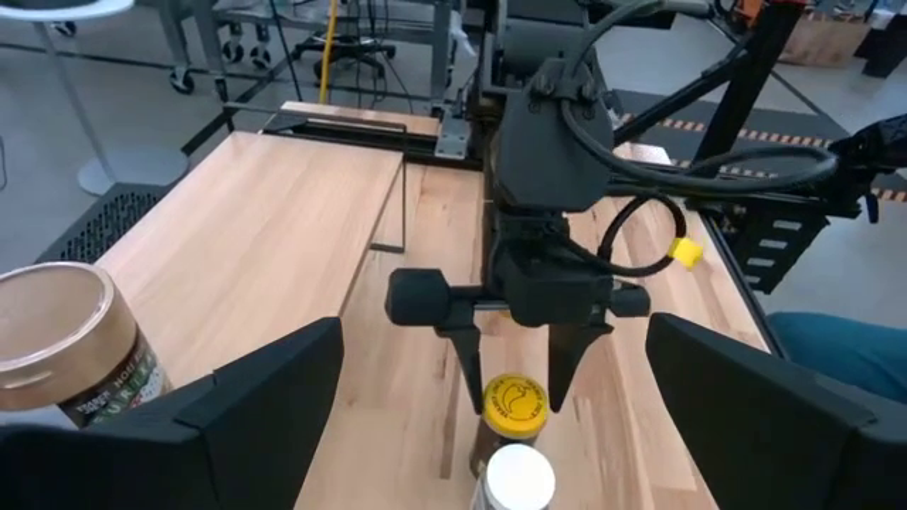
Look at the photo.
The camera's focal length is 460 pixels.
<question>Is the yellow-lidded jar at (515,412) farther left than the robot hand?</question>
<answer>no</answer>
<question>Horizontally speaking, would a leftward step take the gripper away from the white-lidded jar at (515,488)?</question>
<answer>yes</answer>
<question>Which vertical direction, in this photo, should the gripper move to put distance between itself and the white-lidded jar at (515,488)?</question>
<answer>up</answer>
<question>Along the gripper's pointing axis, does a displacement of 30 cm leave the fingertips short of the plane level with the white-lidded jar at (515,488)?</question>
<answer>no</answer>
